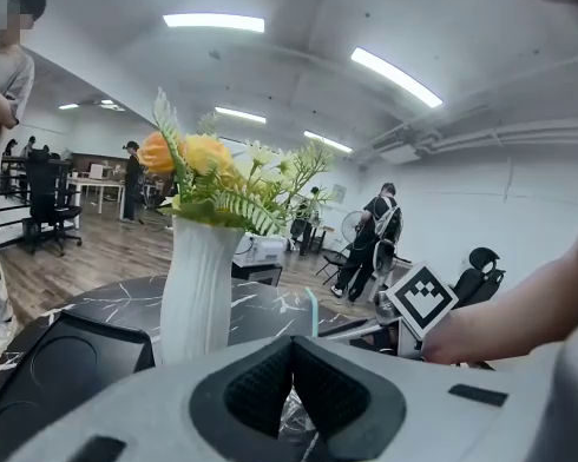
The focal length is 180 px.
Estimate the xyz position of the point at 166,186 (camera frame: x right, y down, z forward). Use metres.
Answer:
(-3.600, -1.378, 4.666)

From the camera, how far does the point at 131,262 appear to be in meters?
1.652

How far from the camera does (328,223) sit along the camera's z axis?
17.648 ft

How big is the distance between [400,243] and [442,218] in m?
1.037

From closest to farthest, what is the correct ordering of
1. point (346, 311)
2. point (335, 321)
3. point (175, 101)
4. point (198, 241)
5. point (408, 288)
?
point (198, 241), point (408, 288), point (335, 321), point (346, 311), point (175, 101)

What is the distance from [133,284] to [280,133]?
5.553 metres

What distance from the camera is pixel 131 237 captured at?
2.292 meters

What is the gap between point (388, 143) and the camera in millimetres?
3284

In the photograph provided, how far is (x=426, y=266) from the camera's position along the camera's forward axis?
18.3 centimetres

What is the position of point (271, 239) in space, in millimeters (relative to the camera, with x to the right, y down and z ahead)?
(-133, 67, 1370)

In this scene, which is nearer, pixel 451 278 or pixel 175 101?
pixel 451 278

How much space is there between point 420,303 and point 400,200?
4372mm

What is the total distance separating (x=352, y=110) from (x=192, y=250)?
14.320 feet

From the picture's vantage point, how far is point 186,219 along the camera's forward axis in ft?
0.492

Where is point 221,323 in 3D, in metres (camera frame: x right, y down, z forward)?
(-0.077, 0.103, 0.177)

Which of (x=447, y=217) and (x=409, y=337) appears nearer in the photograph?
(x=409, y=337)

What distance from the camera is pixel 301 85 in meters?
3.067

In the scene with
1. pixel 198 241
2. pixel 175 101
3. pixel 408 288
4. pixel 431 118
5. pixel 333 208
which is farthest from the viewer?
pixel 333 208

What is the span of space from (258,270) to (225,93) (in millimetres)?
4600

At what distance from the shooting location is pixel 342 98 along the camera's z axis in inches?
122.00

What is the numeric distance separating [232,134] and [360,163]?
3895 mm

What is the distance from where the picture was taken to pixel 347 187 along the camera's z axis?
5.302 metres

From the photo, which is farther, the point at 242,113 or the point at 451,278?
the point at 242,113
